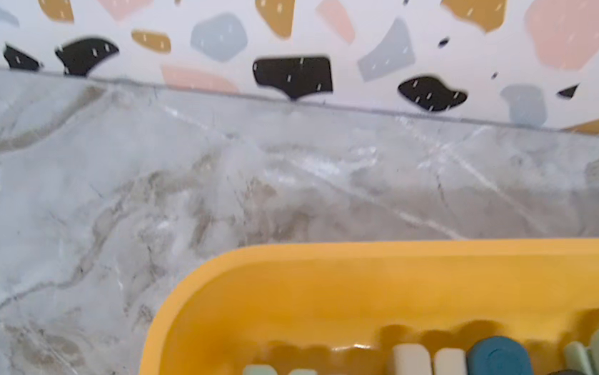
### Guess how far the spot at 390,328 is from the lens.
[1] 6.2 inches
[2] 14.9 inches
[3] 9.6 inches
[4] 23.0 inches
3

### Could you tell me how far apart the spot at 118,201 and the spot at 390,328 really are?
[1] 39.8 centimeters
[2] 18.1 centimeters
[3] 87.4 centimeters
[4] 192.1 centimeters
2

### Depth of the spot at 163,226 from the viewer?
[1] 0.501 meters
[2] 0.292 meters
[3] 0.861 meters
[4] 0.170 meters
2

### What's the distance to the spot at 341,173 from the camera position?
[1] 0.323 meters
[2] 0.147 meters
1

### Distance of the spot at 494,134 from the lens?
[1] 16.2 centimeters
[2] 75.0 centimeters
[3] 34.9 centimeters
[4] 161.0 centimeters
3

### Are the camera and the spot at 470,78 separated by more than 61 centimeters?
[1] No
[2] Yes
1

